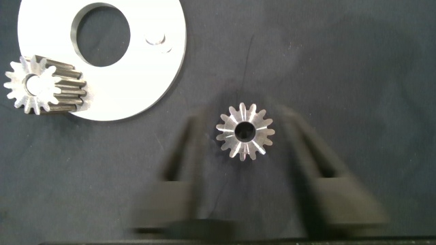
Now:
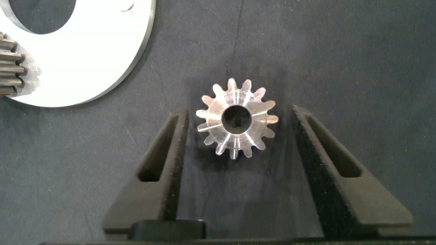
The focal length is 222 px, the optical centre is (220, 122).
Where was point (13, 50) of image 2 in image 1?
[79, 78]
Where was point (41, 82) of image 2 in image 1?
[95, 101]
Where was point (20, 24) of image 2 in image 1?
[84, 59]
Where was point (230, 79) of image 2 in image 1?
[241, 103]
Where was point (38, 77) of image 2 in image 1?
[93, 97]
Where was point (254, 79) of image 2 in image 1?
[257, 103]
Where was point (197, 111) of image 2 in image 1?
[217, 126]
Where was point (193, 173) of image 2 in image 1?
[208, 174]
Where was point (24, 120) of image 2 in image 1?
[76, 131]
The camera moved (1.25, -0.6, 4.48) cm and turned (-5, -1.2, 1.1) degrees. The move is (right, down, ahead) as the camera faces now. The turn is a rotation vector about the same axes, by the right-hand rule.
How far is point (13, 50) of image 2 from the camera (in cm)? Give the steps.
Same point in image 1: (79, 78)
Lens distortion: small
Without the rotation = (79, 78) rotated by (5, 1.2, -1.1) degrees = (82, 61)
Disparity in x = 82 - 13 = 69 px
Pixels from centre = 82 - 220 = -138 px
Depth = (focal length · move right - pixels from centre · move ahead) / disparity = (222 · 1.25 - (-138) · 4.48) / 69 = (277.5 - (-618.24)) / 69 = 895.74 / 69 = 13.0 cm
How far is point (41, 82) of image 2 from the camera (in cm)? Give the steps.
Same point in image 1: (95, 101)
Lens distortion: small
Without the rotation = (95, 101) rotated by (5, 1.2, -1.1) degrees = (99, 84)
Disparity in x = 99 - 41 = 58 px
Pixels from centre = 99 - 220 = -121 px
Depth = (focal length · move right - pixels from centre · move ahead) / disparity = (222 · 1.25 - (-121) · 4.48) / 58 = (277.5 - (-542.08)) / 58 = 819.58 / 58 = 14.1 cm
